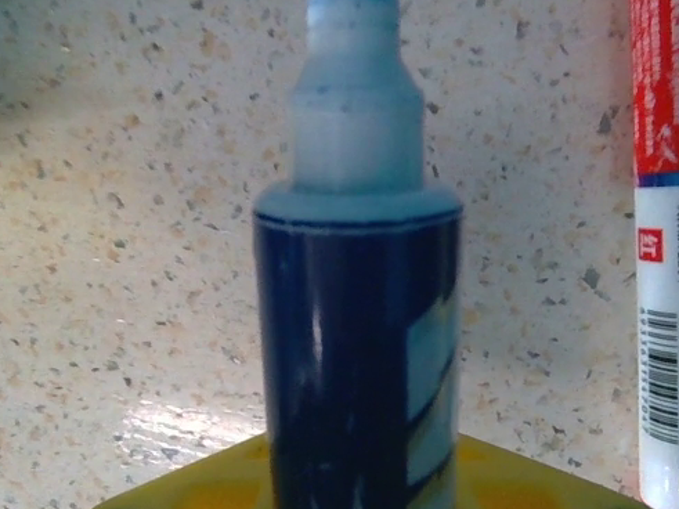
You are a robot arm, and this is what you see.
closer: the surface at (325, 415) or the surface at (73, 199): The surface at (325, 415).
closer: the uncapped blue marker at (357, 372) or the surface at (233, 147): The uncapped blue marker at (357, 372).
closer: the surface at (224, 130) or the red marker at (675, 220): The red marker at (675, 220).
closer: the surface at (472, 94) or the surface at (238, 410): The surface at (472, 94).
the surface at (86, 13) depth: 0.127 m.
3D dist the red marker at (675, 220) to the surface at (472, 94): 0.045 m.
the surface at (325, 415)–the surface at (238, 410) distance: 0.091 m.
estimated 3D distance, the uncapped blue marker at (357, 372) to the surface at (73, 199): 0.112 m.
